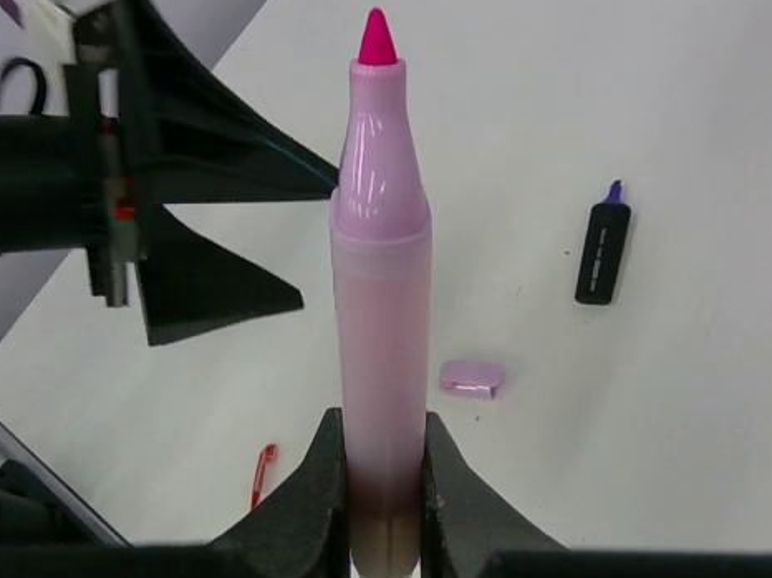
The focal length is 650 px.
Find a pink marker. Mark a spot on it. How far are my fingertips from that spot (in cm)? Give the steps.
Where the fingertips would meet: pixel (387, 428), depth ≈ 14.9 cm
Pink marker: pixel (378, 211), depth ≈ 8.4 cm
Forward = object depth - fingertip depth = 8.4 - 14.9 = -6.5 cm
Right of the fingertips ≈ 0.0 cm
Down from the fingertips ≈ -3.7 cm
Straight-line distance = √(forward² + right² + down²) = √((-6.5)² + 0.0² + (-3.7)²) = 7.5 cm
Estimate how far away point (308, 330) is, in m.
0.529
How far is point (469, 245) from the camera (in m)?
0.502
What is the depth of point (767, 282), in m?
0.396
